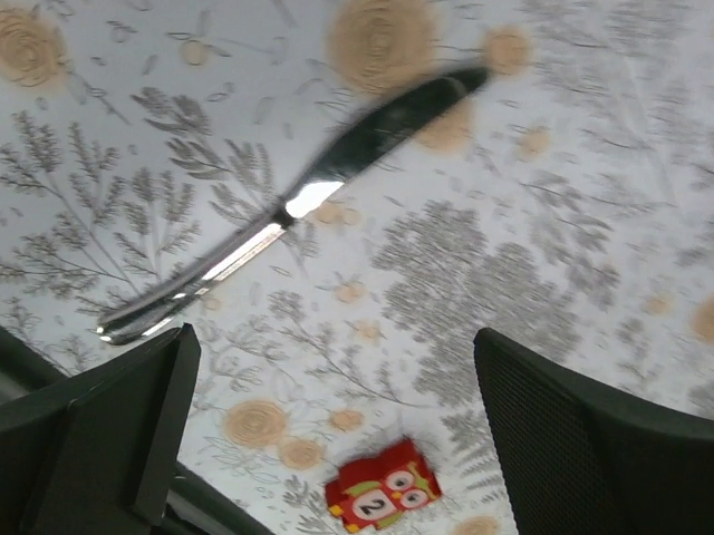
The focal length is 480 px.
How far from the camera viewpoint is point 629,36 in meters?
0.221

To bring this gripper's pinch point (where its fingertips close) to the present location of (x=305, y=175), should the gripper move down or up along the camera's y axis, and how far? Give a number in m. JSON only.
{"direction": "up", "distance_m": 0.063}

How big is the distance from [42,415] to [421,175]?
0.626 feet

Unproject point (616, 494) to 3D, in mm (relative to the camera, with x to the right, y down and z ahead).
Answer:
(39, 34, 73)

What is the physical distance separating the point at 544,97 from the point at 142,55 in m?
0.178

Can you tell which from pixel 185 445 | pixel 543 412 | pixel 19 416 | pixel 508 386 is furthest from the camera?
pixel 185 445

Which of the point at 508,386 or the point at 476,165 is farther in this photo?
the point at 476,165

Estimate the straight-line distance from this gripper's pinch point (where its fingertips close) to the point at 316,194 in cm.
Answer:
9.7

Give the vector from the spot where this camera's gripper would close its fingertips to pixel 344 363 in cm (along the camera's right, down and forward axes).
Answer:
(0.0, 3.6, 13.0)

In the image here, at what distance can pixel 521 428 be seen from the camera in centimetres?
11.0

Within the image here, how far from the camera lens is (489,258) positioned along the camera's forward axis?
0.861 ft

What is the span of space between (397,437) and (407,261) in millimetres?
130

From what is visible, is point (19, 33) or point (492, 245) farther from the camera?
point (492, 245)

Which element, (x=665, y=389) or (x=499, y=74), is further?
(x=665, y=389)

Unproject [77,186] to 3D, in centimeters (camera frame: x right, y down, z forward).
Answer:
(-12.4, -3.6, 20.7)

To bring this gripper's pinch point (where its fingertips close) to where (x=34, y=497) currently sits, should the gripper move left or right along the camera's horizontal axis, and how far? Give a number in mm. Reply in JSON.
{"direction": "left", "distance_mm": 40}

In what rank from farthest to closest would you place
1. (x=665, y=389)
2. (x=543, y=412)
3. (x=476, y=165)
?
(x=665, y=389), (x=476, y=165), (x=543, y=412)

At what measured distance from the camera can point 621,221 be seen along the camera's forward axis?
267 millimetres

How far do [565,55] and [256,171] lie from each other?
0.149 m

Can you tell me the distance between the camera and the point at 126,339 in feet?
0.807

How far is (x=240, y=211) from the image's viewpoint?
0.226 metres

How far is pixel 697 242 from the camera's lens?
28.4 cm

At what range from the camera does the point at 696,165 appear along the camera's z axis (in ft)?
0.850

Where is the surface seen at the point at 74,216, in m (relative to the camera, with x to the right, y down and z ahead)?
(-0.129, -0.023, 0.212)

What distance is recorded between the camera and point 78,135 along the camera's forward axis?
7.78 inches

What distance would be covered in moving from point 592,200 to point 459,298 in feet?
0.286

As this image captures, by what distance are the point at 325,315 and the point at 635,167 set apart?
0.180 m
